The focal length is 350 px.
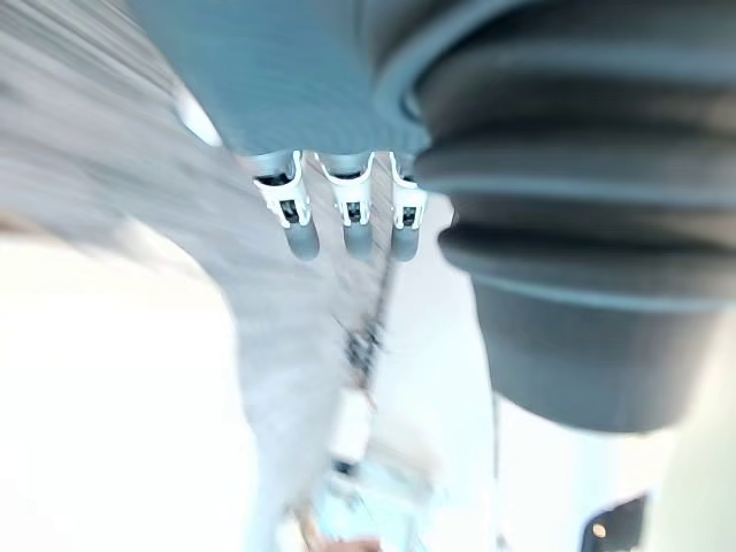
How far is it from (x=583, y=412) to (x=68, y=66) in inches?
31.74

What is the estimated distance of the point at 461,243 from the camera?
6.9cm

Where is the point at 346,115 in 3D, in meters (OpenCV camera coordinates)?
(-0.007, -0.037, 0.076)

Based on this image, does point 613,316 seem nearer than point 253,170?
Yes

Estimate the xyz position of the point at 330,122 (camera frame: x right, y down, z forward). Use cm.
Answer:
(-1.1, -3.7, 7.9)

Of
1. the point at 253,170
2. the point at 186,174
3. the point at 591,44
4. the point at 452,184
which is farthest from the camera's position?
the point at 186,174

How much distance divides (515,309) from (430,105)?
0.139 feet

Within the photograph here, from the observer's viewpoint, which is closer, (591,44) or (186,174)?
(591,44)

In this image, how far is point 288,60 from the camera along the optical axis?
0.06 metres

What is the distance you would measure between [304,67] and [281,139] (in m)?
0.03

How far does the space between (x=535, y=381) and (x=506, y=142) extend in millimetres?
51

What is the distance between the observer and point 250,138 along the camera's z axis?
8.7 cm

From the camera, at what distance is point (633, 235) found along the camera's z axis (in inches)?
2.16

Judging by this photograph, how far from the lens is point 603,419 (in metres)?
0.07

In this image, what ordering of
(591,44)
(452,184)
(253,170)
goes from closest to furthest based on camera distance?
(591,44)
(452,184)
(253,170)

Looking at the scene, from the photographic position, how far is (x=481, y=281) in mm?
72

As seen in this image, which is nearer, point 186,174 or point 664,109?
point 664,109

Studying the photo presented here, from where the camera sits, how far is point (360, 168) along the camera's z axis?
0.378 ft

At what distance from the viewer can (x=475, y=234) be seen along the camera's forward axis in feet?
0.22

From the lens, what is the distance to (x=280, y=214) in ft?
0.45

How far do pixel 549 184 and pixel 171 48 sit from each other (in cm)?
7.1

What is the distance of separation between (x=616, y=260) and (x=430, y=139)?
0.04m

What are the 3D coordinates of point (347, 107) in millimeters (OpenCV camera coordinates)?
(-6, -38, 73)
